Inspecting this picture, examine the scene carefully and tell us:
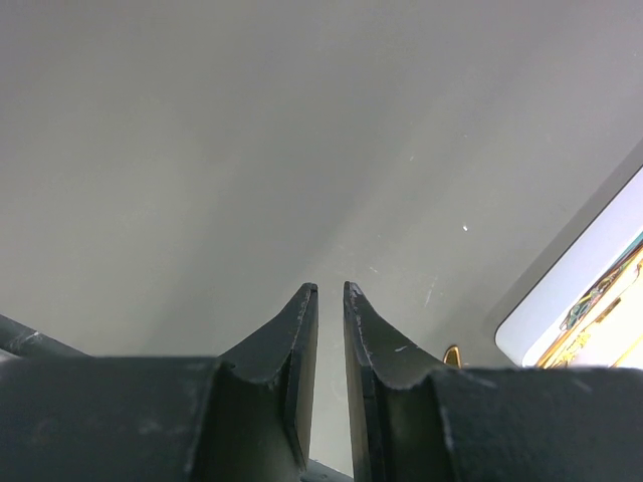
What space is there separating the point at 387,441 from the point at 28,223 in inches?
10.28

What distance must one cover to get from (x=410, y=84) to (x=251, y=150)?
109 mm

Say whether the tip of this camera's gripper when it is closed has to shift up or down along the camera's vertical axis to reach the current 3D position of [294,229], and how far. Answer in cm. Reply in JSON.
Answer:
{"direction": "up", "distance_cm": 2.7}

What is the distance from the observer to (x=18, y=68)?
0.21m

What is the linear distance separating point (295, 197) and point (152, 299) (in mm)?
118

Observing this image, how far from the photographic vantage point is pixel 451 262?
0.29 metres

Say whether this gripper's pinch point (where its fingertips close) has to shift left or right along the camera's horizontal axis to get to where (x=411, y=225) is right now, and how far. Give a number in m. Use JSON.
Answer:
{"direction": "right", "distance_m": 0.059}

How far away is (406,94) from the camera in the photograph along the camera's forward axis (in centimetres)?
25.0

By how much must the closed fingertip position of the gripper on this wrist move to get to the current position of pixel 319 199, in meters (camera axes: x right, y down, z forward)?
(-0.005, -0.047, 0.112)

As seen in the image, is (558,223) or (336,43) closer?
(336,43)

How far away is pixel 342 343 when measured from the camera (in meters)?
0.30

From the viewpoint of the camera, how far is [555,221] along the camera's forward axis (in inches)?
11.80

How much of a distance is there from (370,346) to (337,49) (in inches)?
8.03

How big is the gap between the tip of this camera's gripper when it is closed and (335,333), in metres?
0.15

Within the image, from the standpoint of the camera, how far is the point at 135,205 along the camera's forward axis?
24.1cm

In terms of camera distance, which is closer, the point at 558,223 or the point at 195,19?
the point at 195,19

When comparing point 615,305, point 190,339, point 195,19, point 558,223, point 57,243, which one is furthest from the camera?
point 615,305

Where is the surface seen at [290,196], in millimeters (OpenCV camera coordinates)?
(-23, -30, 257)

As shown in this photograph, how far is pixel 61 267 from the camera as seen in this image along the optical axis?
244 mm

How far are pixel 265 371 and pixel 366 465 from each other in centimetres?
2.8

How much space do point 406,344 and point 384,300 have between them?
0.21m

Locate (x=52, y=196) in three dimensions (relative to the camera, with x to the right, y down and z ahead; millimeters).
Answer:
(-163, -27, 231)

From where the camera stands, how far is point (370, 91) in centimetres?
24.6

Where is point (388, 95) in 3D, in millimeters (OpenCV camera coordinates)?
(39, -93, 248)

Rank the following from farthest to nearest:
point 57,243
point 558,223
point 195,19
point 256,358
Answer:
point 558,223 → point 57,243 → point 195,19 → point 256,358

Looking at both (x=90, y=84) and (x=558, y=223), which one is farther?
(x=558, y=223)

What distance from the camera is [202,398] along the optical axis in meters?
0.03
